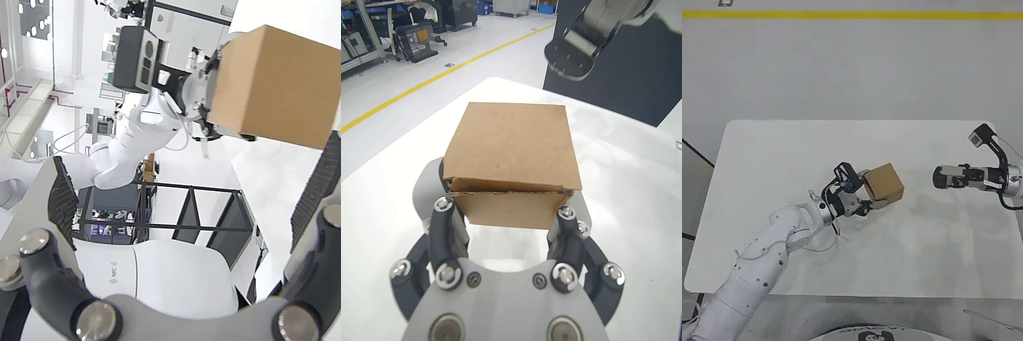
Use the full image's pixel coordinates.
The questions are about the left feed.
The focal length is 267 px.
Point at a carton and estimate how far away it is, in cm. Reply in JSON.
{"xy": [280, 87], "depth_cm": 20.6}
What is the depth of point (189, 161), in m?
3.270
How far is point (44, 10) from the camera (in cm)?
597.0
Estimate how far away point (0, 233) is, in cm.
41.0
